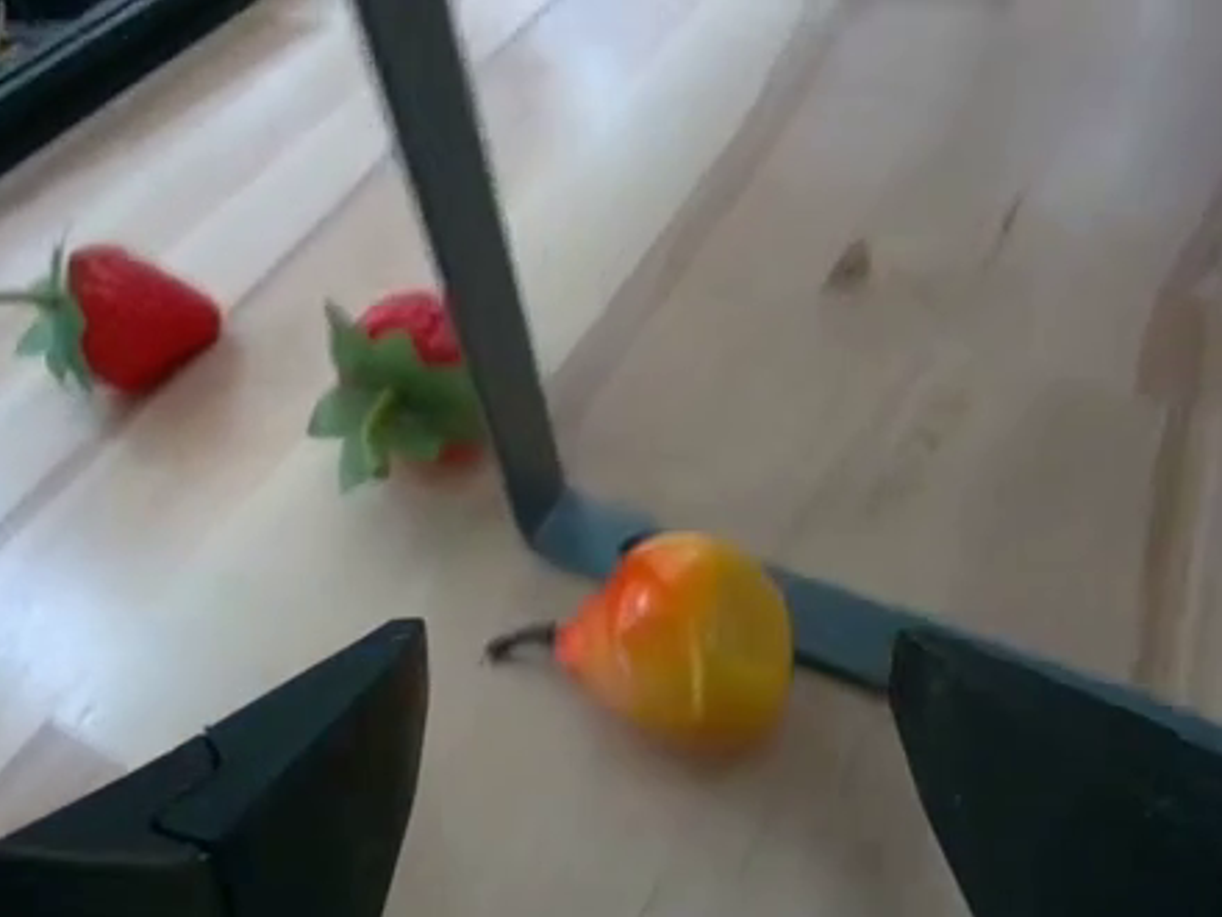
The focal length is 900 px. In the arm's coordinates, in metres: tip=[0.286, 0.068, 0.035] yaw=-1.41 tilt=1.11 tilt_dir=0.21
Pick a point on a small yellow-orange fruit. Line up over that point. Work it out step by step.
Small yellow-orange fruit: pixel (676, 640)
Spot straight below the gripper: (669, 745)
Offset right in the image ≈ 0.003 m
Offset up in the image ≈ 0.012 m
Image right, in the arm's axes = (cos(yaw), sin(yaw)) = (cos(-1.41), sin(-1.41)) = (0.160, -0.987)
Image up, in the arm's axes = (-sin(yaw), cos(yaw)) = (0.987, 0.160)
Move = offset right · image right + offset up · image up = 0.003 · (0.160, -0.987) + 0.012 · (0.987, 0.160) = (0.012, -0.001) m
New position = tip + move = (0.286, 0.068) + (0.012, -0.001) = (0.298, 0.067) m
Length of the move = √(0.012² + (-0.001)²) = 0.012 m
Lined up to begin with (within 0.02 m)? 0.012 < 0.02, so yes
